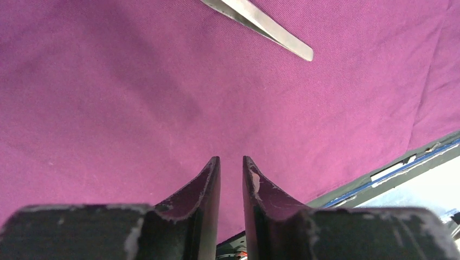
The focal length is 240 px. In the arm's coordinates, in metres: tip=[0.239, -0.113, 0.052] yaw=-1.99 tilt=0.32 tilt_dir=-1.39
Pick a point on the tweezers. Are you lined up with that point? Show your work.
Tweezers: at (266, 25)
Going straight down, the gripper lands at: (216, 121)
Gap right in the image ≈ 0.033 m
Gap up in the image ≈ 0.067 m
Image right, in the arm's axes = (cos(yaw), sin(yaw)) = (cos(-1.99), sin(-1.99)) = (-0.407, -0.913)
Image up, in the arm's axes = (-sin(yaw), cos(yaw)) = (0.913, -0.407)
Move = gap right × image right + gap up × image up = 0.033 × (-0.407, -0.913) + 0.067 × (0.913, -0.407) = (0.048, -0.057) m
Target = tip + move = (0.239, -0.113) + (0.048, -0.057) = (0.287, -0.170) m
Distance to move = √(0.048² + (-0.057)²) = 0.075 m
Lined up (within 0.02 m)? 0.075 ≥ 0.02, so no
